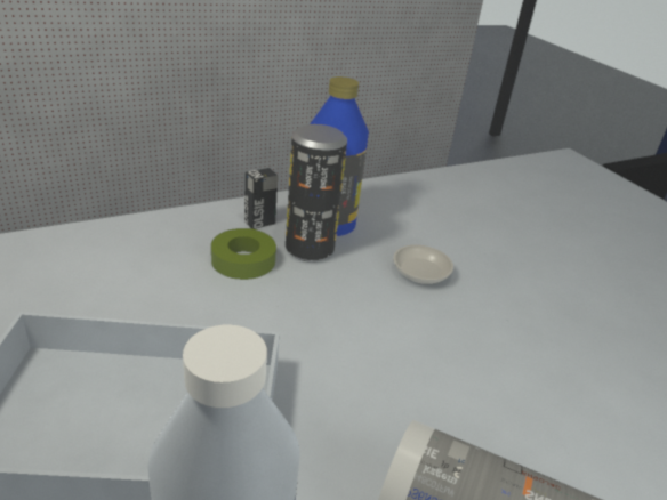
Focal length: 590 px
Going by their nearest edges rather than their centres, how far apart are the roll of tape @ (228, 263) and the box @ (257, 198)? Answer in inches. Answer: 1.1
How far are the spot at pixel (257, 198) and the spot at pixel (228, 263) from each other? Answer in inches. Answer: 3.8
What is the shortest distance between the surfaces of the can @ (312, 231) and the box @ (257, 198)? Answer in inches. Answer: 1.4
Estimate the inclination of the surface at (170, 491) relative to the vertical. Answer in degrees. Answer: 25
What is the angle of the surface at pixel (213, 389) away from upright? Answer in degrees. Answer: 0
